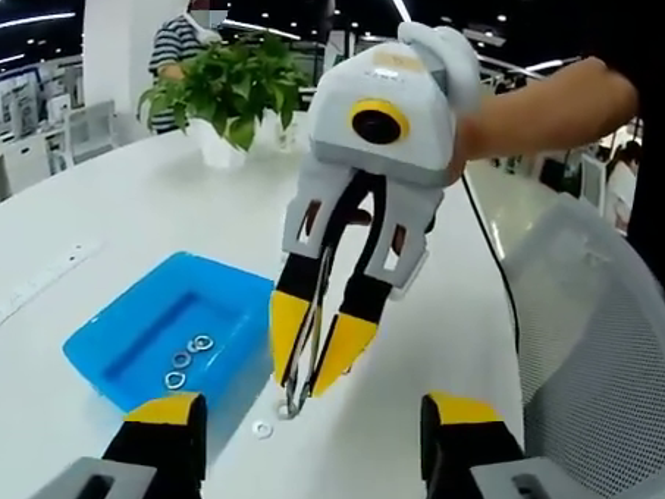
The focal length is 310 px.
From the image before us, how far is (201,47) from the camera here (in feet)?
3.88

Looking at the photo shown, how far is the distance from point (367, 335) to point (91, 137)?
2736 millimetres

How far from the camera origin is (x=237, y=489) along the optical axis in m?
0.16

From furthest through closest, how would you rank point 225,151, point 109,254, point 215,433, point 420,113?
point 225,151
point 109,254
point 215,433
point 420,113

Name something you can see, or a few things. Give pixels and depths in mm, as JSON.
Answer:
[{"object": "blue container", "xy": [166, 304], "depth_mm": 285}, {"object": "loose washer", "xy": [263, 429], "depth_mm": 203}]

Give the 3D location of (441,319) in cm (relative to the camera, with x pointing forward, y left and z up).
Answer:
(33.1, -12.4, -7.8)

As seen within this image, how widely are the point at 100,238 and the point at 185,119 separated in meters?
0.36

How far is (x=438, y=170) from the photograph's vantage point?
0.15 meters

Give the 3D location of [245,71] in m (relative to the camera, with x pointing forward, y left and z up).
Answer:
(0.535, 0.168, 0.362)

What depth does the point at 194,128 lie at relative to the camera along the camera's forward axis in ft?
2.20

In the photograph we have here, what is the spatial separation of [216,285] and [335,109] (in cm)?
22.9

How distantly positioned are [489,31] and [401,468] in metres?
6.02

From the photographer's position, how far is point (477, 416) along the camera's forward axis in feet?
0.27

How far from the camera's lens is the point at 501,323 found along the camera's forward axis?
0.33 metres

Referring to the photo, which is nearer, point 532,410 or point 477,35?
point 532,410

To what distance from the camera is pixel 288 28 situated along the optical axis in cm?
431.9

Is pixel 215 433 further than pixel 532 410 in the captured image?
No

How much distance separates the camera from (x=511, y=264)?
437mm
